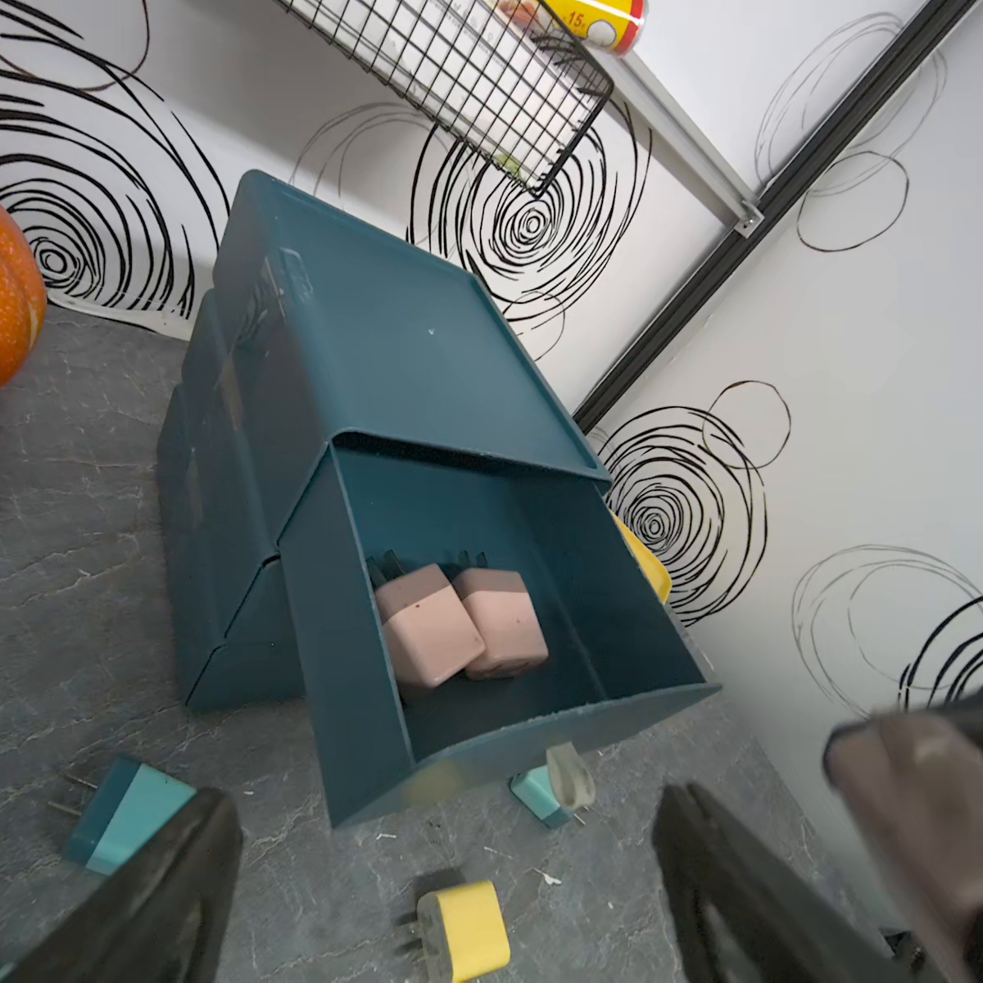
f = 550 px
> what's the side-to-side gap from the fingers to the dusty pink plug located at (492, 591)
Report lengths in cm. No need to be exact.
right by 2
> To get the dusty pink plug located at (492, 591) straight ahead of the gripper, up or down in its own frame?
down
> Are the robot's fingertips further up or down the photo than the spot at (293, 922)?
up
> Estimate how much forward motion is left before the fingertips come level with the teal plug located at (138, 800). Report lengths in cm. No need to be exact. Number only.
12
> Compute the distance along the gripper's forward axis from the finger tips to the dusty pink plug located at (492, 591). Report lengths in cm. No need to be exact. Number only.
16
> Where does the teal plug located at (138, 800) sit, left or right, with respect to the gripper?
left
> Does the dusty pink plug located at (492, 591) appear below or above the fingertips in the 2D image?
above
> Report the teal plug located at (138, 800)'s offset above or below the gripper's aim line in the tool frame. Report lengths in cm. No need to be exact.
down by 16
